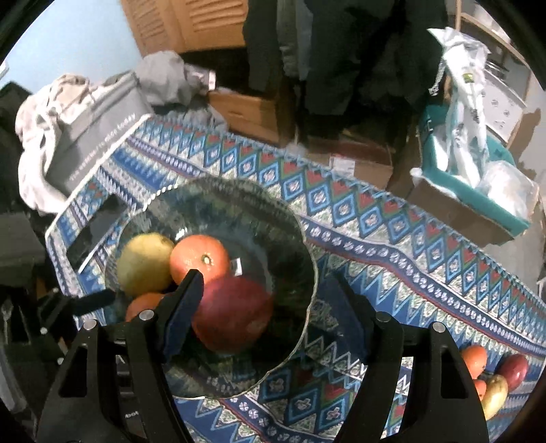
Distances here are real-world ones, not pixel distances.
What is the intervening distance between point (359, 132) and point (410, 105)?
31.7 centimetres

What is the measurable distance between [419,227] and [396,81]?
37.0 centimetres

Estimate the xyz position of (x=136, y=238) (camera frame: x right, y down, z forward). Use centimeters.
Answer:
(-14.5, 2.0, 20.9)

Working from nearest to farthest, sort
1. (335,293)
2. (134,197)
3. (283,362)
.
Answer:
1. (335,293)
2. (283,362)
3. (134,197)

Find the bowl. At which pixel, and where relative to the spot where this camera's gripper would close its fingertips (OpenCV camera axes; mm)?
(299, 238), offset (32, -20, 62)

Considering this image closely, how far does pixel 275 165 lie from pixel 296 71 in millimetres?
309

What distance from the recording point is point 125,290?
19.0 centimetres

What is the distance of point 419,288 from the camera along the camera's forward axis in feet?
0.578

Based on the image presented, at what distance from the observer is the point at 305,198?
257 millimetres

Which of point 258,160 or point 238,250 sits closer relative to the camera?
point 238,250

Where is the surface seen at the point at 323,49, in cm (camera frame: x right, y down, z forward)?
(11.3, -32.8, 29.2)

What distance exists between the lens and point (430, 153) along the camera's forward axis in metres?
0.305

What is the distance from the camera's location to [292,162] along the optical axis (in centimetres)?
27.7

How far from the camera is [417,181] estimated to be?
1.086 feet

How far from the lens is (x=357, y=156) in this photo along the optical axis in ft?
1.902

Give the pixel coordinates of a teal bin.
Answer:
[477,204]

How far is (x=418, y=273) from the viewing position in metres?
0.181

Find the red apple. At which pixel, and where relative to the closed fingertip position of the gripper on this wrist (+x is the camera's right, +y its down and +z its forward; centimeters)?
(235, 313), offset (-2.4, 3.9, 2.8)

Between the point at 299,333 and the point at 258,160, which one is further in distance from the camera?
the point at 258,160

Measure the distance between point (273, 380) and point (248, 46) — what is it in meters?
0.652
